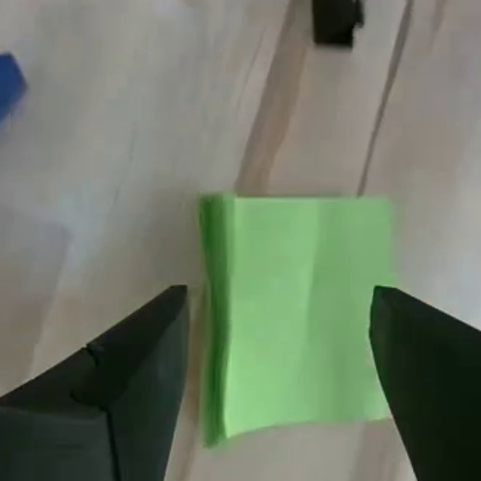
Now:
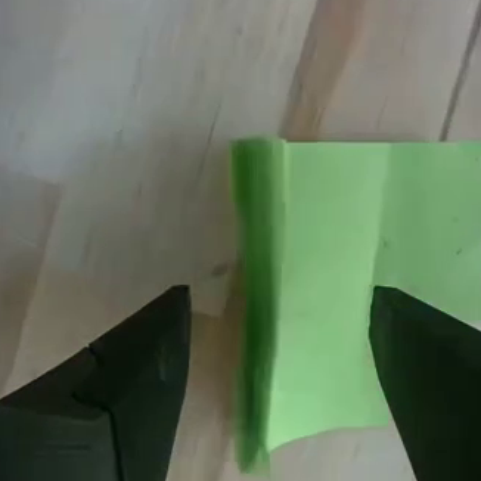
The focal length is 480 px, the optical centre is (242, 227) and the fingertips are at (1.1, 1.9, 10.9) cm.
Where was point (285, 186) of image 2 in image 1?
[236, 230]
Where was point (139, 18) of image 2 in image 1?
[133, 110]
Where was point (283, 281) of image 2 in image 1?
[239, 300]
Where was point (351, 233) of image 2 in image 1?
[290, 265]
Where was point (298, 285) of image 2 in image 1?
[249, 307]
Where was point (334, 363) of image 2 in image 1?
[279, 366]
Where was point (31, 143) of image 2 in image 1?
[53, 198]
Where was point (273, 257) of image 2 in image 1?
[228, 283]
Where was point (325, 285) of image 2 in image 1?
[271, 304]
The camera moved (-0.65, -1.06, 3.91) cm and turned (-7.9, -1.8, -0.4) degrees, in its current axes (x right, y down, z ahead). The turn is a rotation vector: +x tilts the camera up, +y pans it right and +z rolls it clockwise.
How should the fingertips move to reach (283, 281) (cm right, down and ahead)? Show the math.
In image 1: (239, 300)
Lens distortion: small
Corrected for the turn = (239, 300) rotated by (7.9, 1.8, 0.4) degrees = (254, 233)
Disparity in y = 233 − 281 = -48 px
Pixels from centre = 233 − 227 = 6 px
Depth = (focal length × move down − pixels from centre × move ahead) / disparity = (480 × (-1.06) − 6 × 3.91) / (-48) = (-508.8 − 23.46) / (-48) = -532.26 / (-48) = 11.1 cm
Right of the camera = (x − centre x) × depth / focal length = (283 − 242) × 11.1 / 480 = 0.9 cm
Down from the camera = (y − centre y) × depth / focal length = (281 − 227) × 11.1 / 480 = 1.2 cm
Offset = (right, down, depth) − fingertips = (0.9, 1.2, 11.1) − (1.1, 1.9, 10.9) = (-0.2, -0.7, 0.2) cm
Between the fingers? yes
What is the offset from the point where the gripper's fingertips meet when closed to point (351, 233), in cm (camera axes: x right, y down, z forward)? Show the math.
In image 1: (290, 265)
Lens distortion: small
Corrected for the turn = (290, 265) rotated by (7.9, 1.8, 0.4) degrees = (305, 199)
Disparity in x = 305 − 351 = -46 px
Pixels from centre = 305 − 242 = 63 px
Depth = (focal length × move right − pixels from centre × move ahead) / disparity = (480 × (-0.65) − 63 × 3.91) / (-46) = (-312 − 246.33) / (-46) = -558.33 / (-46) = 12.1 cm
Right of the camera = (x − centre x) × depth / focal length = (351 − 242) × 12.1 / 480 = 2.7 cm
Down from the camera = (y − centre y) × depth / focal length = (233 − 227) × 12.1 / 480 = 0.2 cm
Offset = (right, down, depth) − fingertips = (2.7, 0.2, 12.1) − (1.1, 1.9, 10.9) = (1.6, -1.7, 1.2) cm
Between the fingers? no
